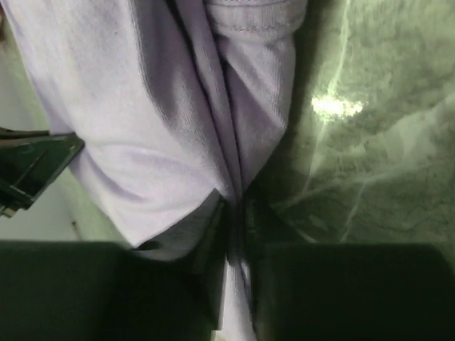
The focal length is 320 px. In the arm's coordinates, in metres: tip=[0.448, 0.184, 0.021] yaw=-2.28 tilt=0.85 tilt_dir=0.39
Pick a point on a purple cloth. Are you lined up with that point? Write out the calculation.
Purple cloth: at (175, 97)
Where the gripper would land if it went straight down: (247, 181)
Gap right in the picture ~ -0.008 m
Gap up in the picture ~ 0.049 m
Picture right, in the arm's axes = (cos(yaw), sin(yaw)) = (cos(-2.28), sin(-2.28)) = (-0.651, -0.759)
Picture up, in the arm's axes = (-sin(yaw), cos(yaw)) = (0.759, -0.651)
Move = gap right * picture right + gap up * picture up = -0.008 * (-0.651, -0.759) + 0.049 * (0.759, -0.651) = (0.042, -0.026) m
Target = tip + move = (0.448, 0.184) + (0.042, -0.026) = (0.490, 0.158) m
Length of the move = sqrt(0.042**2 + (-0.026)**2) = 0.049 m
Lined up (within 0.02 m)? 0.049 >= 0.02, so no
